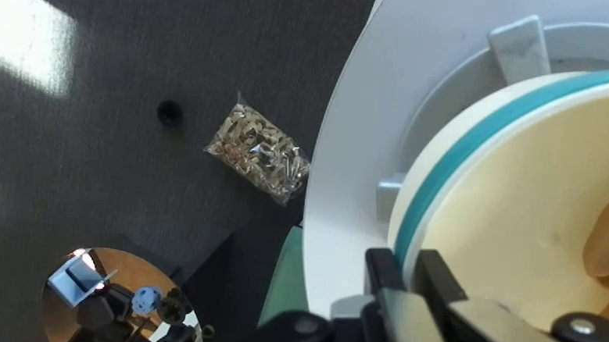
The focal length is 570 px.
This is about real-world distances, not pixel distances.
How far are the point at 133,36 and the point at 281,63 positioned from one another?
42.3 centimetres

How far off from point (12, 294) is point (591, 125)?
216.7 cm

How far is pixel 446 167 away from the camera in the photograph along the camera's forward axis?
5.92 inches

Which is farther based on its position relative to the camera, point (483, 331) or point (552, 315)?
point (552, 315)

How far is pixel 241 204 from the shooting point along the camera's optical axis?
1.636 metres

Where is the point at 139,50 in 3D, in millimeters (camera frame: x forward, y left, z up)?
(1584, 450, 327)

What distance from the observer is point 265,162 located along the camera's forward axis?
1518 mm

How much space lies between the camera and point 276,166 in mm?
1520

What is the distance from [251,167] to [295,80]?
0.256 m

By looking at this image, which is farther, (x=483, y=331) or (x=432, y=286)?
(x=432, y=286)

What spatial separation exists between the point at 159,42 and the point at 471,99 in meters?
1.449

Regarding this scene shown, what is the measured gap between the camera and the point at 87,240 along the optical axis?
1.824 m

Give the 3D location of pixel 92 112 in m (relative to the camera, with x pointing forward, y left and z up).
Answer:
(1.679, 0.617, 0.170)

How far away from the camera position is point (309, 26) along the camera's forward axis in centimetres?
144.3

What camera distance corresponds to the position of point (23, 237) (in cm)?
189.3

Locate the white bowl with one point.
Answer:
(502,183)

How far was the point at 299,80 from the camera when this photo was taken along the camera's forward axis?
4.890 ft

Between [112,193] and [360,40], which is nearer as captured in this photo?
[360,40]
